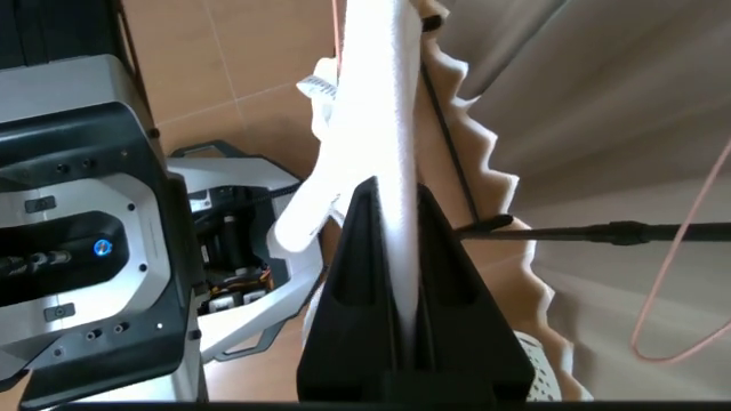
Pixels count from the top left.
farther from viewpoint the point at column 162, row 112 vs the point at column 530, row 115: the point at column 162, row 112
the point at column 587, row 151 depth from viewpoint: 835 millimetres
depth diff the point at column 239, row 383 - the point at column 567, row 33: 431 millimetres
spatial distance the point at column 681, row 199 to the point at column 530, row 115: 459 millimetres
camera range to the point at column 681, row 199: 631 millimetres
